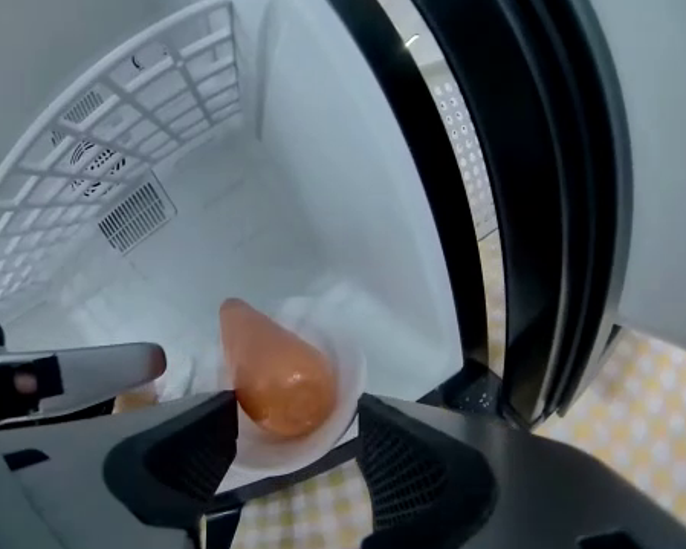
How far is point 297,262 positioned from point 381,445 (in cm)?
22.9

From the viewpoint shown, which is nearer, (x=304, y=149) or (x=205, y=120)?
(x=304, y=149)

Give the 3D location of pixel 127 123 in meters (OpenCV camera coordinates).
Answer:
(-0.137, -0.106, 0.097)

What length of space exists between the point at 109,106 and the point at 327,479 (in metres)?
0.27

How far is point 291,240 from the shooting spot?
268 mm

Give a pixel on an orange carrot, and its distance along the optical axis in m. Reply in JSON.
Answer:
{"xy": [275, 367], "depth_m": 0.089}

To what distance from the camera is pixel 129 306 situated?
0.22 metres

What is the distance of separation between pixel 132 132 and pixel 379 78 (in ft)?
0.57

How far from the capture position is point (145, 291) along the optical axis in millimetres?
223

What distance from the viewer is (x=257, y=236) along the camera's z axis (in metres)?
0.26

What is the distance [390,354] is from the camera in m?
0.13

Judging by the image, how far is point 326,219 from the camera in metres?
0.17

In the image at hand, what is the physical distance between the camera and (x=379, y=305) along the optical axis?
6.40 inches

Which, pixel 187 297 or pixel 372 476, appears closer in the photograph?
pixel 372 476

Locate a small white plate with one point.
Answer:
[330,425]

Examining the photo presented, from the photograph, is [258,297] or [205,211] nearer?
[205,211]

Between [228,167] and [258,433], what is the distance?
0.26 metres

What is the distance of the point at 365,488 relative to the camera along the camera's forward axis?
0.382ft

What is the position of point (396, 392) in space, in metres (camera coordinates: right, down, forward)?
(0.031, 0.063, 0.118)
